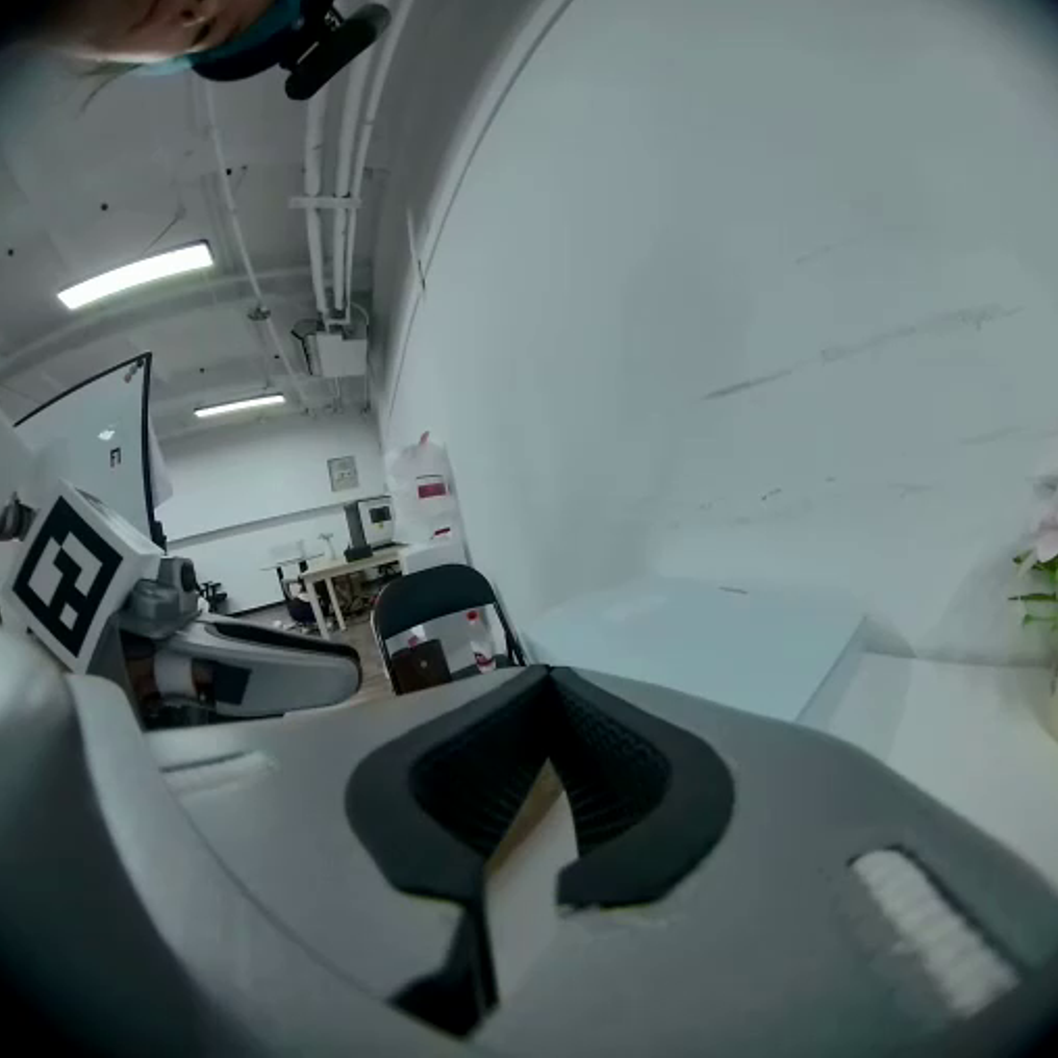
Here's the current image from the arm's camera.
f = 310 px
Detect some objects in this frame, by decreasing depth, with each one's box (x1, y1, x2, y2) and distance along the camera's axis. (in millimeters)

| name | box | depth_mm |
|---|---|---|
| white box | [314, 333, 369, 379] | 2639 |
| wooden table | [298, 544, 406, 639] | 1936 |
| white box | [400, 539, 469, 575] | 1270 |
| black folding chair | [371, 564, 527, 694] | 1021 |
| plastic bottle | [467, 610, 496, 673] | 1008 |

